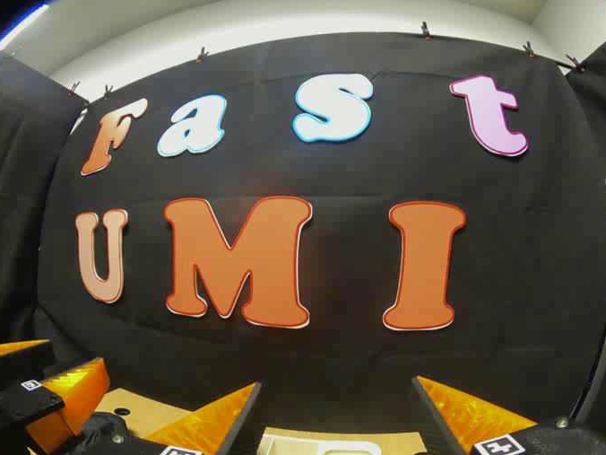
What is the depth value of the spot at pixel (207, 223)? I need it in mm. Reply in plain English. 622 mm from the camera.
From the spot at pixel (441, 248), how far is the spot at pixel (207, 223)? I need it in mm. Reply in plain English. Around 505 mm, point to point.
What's the distance to the spot at pixel (441, 248) from the camera position? I need it in mm. Reply in plain English. Maybe 537 mm.
Does the spot at pixel (491, 158) lie farther from the camera than the spot at pixel (172, 299)? Nope
What is the depth value of the spot at pixel (325, 184)? I need it in mm. Reply in plain English. Close to 592 mm.
Report the point-to-point distance between the spot at pixel (491, 158) and the spot at pixel (325, 184). I need it in mm. Reply in plain English. I get 389 mm.
